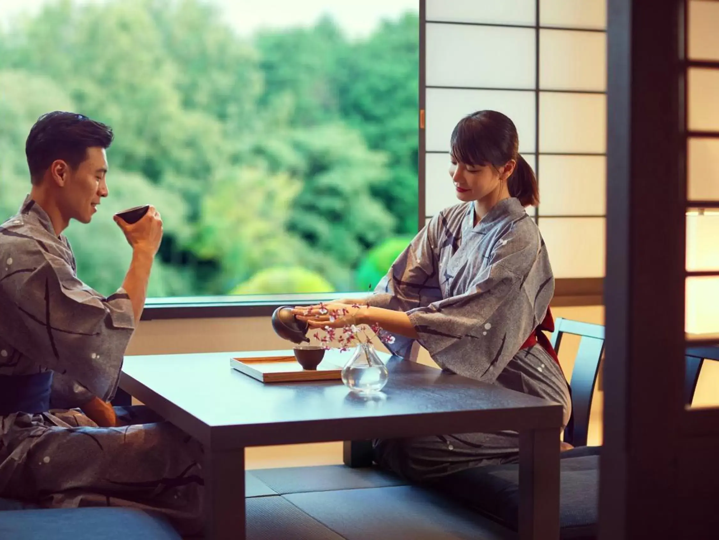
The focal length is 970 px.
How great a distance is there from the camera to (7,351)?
2234 millimetres

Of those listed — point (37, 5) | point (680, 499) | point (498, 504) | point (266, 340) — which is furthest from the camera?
point (37, 5)

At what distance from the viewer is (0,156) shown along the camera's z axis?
37.6 ft

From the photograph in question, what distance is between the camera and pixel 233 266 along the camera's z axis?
41.3 ft

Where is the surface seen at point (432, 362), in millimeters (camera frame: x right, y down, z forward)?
(367, 466, 4904)

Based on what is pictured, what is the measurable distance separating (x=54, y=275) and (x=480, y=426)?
102 cm

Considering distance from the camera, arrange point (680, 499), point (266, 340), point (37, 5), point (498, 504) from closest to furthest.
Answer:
1. point (680, 499)
2. point (498, 504)
3. point (266, 340)
4. point (37, 5)

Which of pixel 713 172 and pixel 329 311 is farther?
pixel 329 311

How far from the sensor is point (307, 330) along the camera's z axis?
271cm

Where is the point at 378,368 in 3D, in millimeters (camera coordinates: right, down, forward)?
(45, 231, 2274)

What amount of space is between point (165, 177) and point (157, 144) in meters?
0.42

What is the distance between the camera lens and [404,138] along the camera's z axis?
1314 cm

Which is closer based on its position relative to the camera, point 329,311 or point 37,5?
point 329,311

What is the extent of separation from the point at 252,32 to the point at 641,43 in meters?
12.4

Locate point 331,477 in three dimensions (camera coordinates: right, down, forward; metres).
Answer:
(-0.09, 0.66, 3.08)

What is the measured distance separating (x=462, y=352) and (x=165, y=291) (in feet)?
32.0

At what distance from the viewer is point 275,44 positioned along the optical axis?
42.6 feet

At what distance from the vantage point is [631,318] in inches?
41.0

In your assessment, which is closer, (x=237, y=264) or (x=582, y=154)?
(x=582, y=154)

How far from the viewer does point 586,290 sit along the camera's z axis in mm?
5155

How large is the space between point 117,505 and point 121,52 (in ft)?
35.5

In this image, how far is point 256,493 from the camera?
2.92 metres

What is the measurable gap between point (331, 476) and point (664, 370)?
215 centimetres
